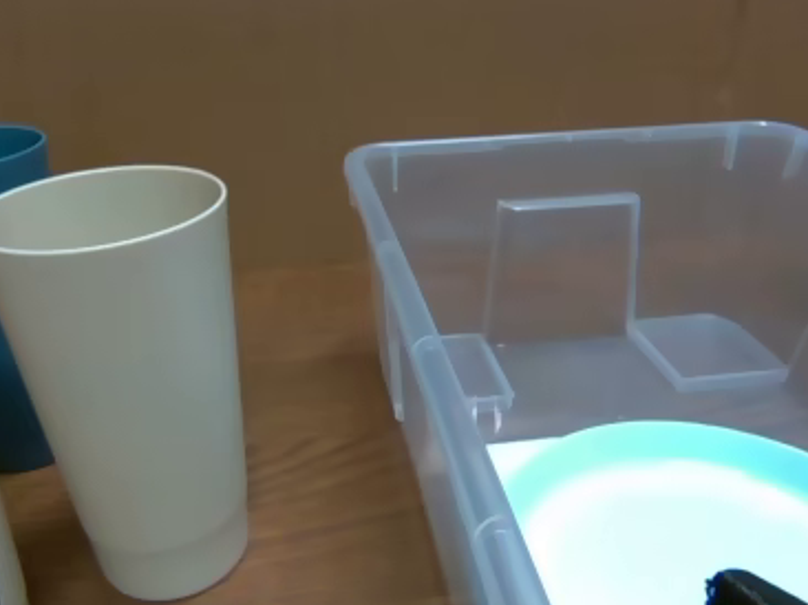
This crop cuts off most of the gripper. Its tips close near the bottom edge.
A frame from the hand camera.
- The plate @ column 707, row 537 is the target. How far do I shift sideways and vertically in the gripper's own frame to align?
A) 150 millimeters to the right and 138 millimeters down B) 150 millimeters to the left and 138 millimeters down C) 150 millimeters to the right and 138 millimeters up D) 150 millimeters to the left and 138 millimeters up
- A)
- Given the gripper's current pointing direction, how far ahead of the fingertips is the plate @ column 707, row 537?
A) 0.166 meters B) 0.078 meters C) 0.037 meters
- A)
